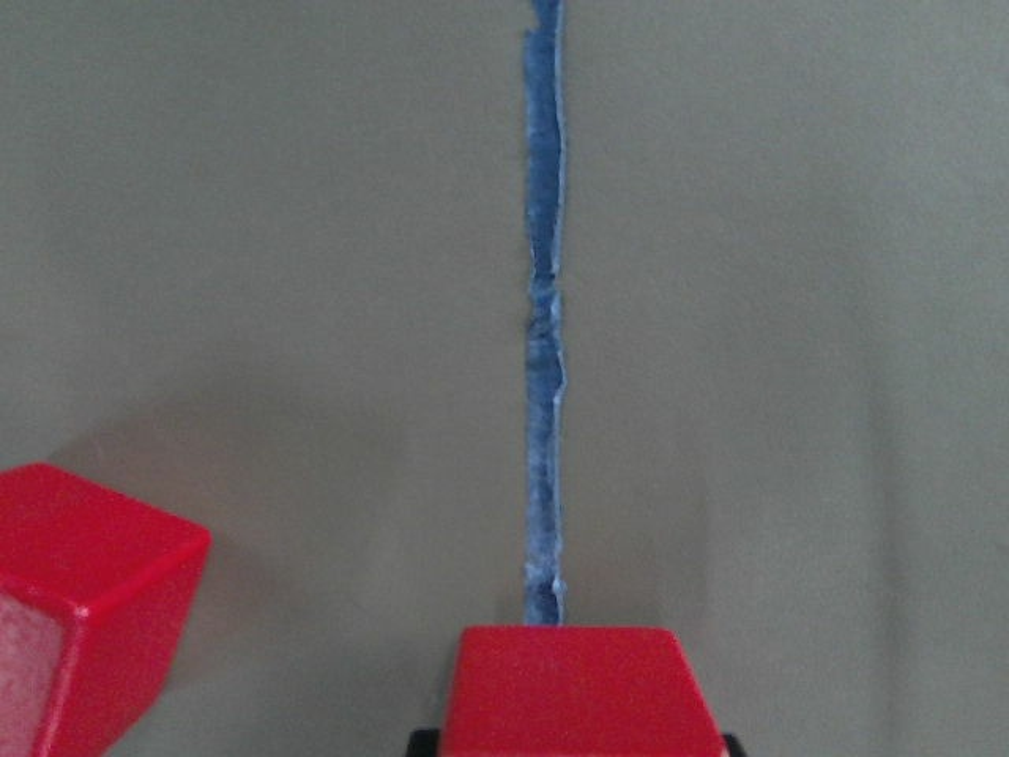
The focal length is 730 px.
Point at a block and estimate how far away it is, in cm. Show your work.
Pixel: (538, 689)
Edge pixels: (453, 691), (700, 691)
Span in pixels = 700 - 453 = 247 px
True span ~ 4.6 cm
Depth = focal length * true span / span in pixels = 730 * 4.6 / 247 = 13.6 cm
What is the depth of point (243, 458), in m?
0.18
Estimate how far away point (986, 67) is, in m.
0.16
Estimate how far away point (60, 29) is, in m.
0.17
